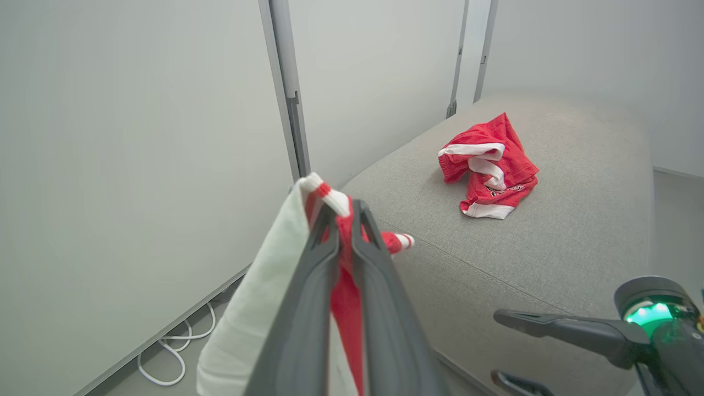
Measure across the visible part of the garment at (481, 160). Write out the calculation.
True span ~ 15.7 cm
Endpoints: (465, 131), (511, 210)
Apparent span = sqrt((511 - 465)**2 + (210 - 131)**2) = 91 px
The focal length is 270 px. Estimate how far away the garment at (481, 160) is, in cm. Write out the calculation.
Depth = focal length * true span / apparent span = 270 * 15.7 / 91 = 46.6 cm
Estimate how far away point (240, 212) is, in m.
0.70
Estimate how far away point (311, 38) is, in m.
0.69
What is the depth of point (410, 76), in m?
1.11
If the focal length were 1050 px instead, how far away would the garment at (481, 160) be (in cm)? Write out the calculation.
Depth = focal length * true span / apparent span = 1050 * 15.7 / 91 = 181.2 cm
